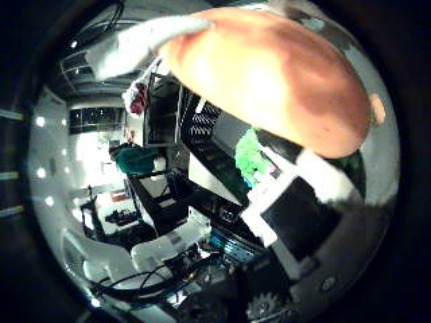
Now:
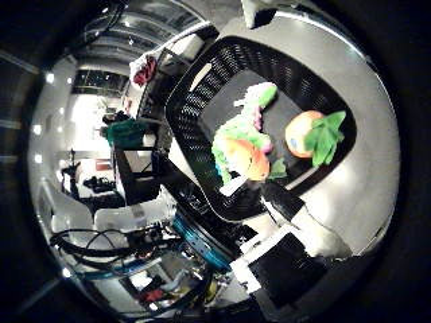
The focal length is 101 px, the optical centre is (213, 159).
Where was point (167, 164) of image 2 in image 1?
[186, 184]
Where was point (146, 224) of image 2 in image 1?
[184, 248]
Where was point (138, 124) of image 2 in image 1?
[147, 152]
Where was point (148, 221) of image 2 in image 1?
[186, 245]
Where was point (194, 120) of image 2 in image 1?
[209, 139]
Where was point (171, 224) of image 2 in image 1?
[208, 241]
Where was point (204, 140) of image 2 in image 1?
[225, 156]
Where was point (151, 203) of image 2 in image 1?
[185, 227]
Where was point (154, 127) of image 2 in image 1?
[161, 150]
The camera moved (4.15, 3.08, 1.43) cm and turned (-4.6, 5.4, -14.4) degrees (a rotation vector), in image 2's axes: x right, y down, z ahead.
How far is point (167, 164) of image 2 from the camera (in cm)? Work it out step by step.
In image 1: (186, 184)
Lens distortion: small
With the camera's turn undone = (186, 184) rotated by (4.6, -5.4, 14.4) degrees = (172, 168)
Parallax in x = 172 - 167 = 5 px, too small to triangulate
Depth ≈ 122.6 cm
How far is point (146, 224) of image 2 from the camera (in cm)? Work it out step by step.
In image 1: (184, 248)
Lens distortion: too large to triangulate
Depth ≈ 31.1 cm
